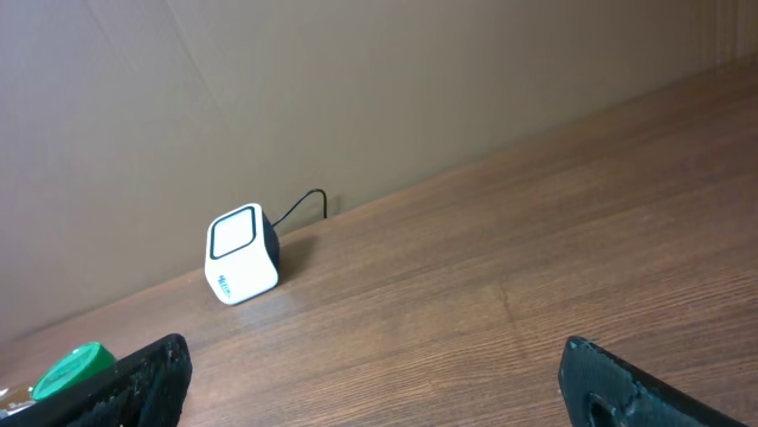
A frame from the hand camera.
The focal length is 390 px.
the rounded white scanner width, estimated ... 10.3 centimeters
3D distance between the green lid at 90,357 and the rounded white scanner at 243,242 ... 20.5 centimeters
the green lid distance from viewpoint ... 37.5 centimeters
